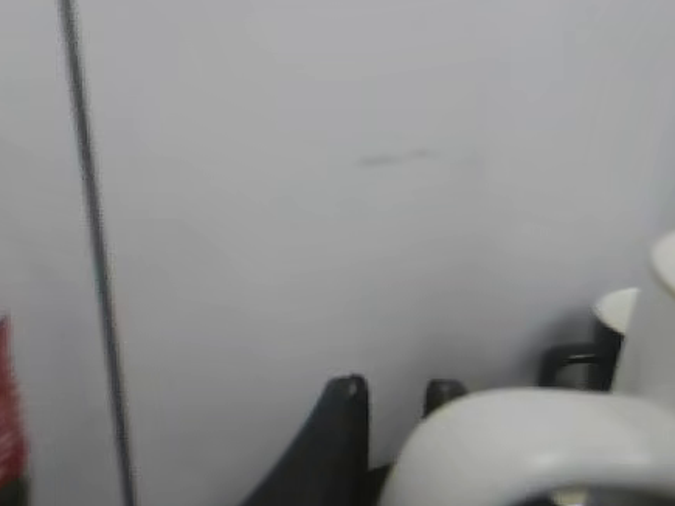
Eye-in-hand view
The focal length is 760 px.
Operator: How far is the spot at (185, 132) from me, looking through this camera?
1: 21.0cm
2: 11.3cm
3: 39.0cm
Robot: 3
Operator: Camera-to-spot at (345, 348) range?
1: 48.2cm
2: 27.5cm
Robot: 1
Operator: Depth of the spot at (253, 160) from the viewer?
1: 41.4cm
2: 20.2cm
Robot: 1
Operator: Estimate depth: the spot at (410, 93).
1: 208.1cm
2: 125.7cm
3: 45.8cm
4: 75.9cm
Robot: 3
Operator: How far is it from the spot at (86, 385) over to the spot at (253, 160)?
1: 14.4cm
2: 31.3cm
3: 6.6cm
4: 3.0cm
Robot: 1
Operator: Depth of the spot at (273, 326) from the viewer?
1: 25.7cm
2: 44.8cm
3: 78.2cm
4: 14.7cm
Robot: 2
